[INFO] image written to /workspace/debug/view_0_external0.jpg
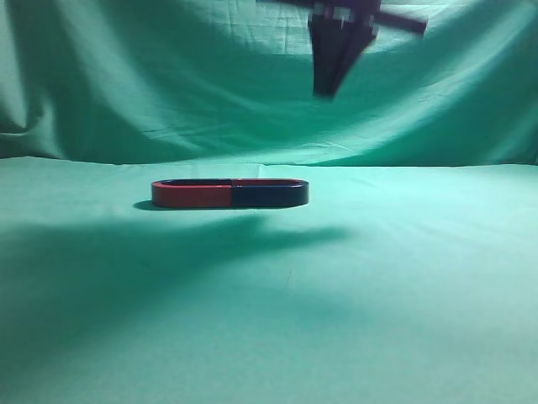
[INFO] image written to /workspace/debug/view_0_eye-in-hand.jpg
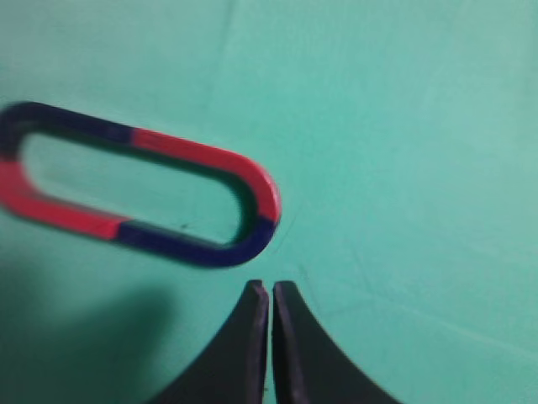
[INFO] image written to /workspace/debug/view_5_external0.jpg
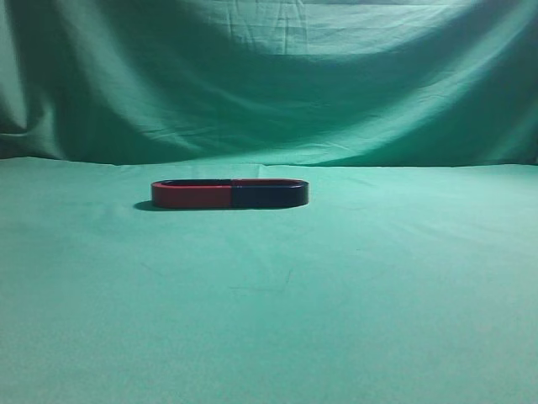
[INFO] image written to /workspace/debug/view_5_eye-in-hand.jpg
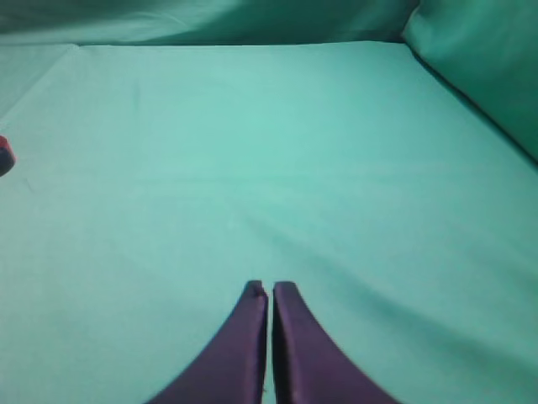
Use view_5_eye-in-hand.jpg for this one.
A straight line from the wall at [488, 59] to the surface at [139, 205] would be 430 mm long.
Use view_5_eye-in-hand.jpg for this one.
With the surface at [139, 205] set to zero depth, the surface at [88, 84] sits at 163 mm.
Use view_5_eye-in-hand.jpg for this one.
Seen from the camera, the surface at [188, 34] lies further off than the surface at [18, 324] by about 410 mm.
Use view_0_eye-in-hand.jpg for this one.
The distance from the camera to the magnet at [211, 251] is 278 mm.
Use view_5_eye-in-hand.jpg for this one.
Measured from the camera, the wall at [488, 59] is 494 mm away.
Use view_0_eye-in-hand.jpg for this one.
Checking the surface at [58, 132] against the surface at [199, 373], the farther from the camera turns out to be the surface at [58, 132].
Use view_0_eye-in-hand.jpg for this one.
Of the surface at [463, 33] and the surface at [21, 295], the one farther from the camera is the surface at [21, 295].
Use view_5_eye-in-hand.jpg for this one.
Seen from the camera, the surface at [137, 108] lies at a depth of 463 mm.
